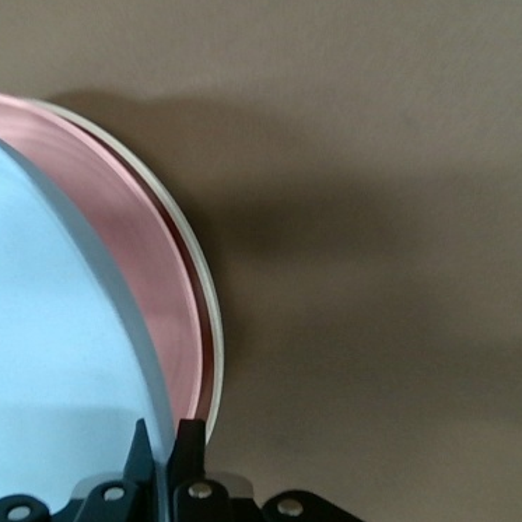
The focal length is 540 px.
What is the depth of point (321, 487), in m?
0.212
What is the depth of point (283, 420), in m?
0.217
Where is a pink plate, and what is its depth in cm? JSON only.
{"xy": [126, 205], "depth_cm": 20.0}
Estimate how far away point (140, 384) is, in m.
0.138
